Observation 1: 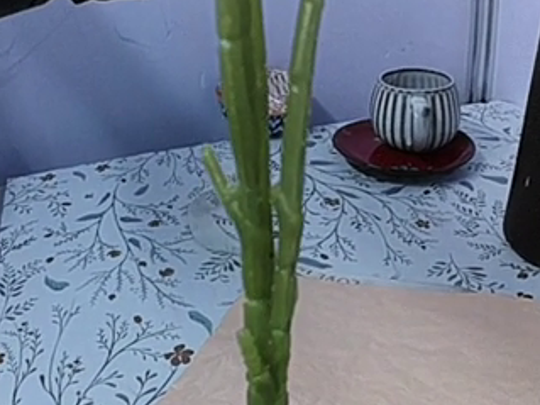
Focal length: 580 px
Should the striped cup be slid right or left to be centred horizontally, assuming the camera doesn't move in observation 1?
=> Left
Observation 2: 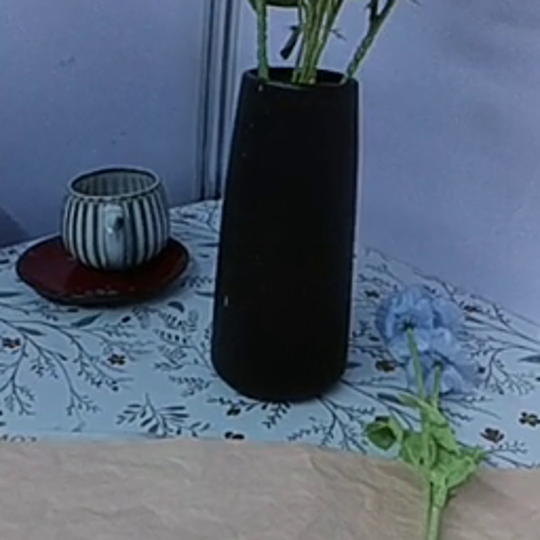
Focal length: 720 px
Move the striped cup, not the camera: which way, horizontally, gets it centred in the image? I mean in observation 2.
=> Right
